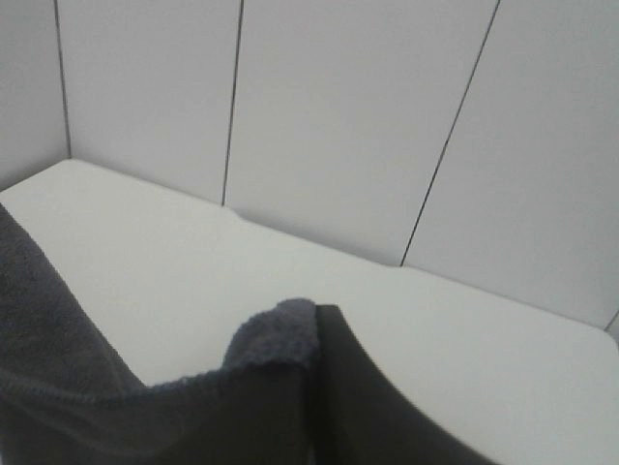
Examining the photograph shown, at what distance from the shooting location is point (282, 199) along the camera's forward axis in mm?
795

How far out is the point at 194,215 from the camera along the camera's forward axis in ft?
2.667

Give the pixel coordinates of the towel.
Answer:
(88, 397)

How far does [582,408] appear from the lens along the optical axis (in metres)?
0.625

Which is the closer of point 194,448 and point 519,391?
point 194,448

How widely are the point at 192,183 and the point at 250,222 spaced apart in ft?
0.392

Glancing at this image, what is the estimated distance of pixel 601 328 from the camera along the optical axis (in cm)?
76.9

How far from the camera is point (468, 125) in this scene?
65.3cm

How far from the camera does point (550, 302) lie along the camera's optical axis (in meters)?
0.765

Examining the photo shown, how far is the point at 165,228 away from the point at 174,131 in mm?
159

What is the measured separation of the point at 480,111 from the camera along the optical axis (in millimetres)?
640

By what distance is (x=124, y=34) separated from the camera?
0.726 meters

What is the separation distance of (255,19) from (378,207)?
32.4 centimetres

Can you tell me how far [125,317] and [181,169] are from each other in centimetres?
29.7

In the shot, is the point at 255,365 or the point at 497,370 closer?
the point at 255,365

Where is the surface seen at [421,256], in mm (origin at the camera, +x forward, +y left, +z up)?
(786, -181, -66)

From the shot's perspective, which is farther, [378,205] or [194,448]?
[378,205]

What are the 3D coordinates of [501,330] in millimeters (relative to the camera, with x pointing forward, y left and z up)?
(724, -285, -171)
